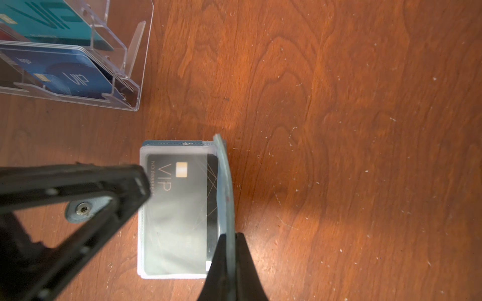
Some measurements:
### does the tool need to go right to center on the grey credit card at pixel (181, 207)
no

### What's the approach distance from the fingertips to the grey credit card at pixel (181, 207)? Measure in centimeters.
approx. 3.4 centimeters

